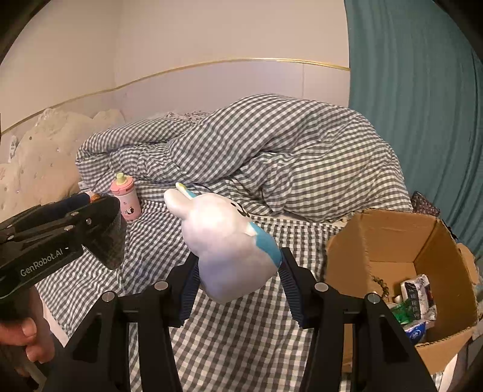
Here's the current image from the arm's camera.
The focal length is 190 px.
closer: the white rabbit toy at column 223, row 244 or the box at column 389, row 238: the white rabbit toy
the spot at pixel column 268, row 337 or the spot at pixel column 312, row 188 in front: the spot at pixel column 268, row 337
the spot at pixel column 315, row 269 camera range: 14.4 in
